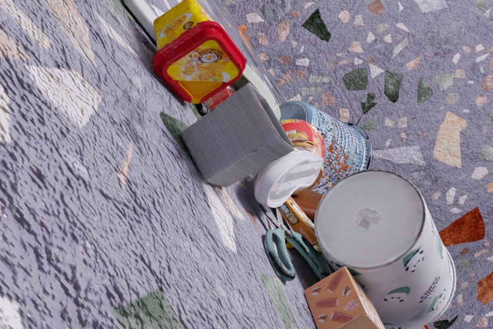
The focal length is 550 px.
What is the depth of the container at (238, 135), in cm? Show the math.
Endpoints: (194, 162), (274, 113)
Real size: about 12.4 cm
Size in the image = sqrt((274 - 194)^2 + (162 - 113)^2) = 94 px
Distance from the camera = focal length * real size / size in the image = 550 * 12.4 / 94 = 72.6 cm
